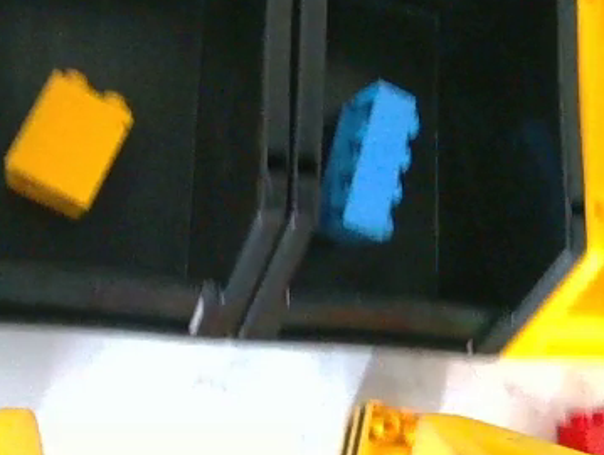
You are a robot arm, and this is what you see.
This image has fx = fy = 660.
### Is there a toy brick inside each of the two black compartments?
Yes, there is.

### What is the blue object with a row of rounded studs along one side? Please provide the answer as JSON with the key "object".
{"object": "toy building brick"}

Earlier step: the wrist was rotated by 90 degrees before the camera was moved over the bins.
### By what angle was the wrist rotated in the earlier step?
The wrist was rotated by 90 degrees.

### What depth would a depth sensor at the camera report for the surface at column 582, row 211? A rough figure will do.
26 cm

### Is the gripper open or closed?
It is open.

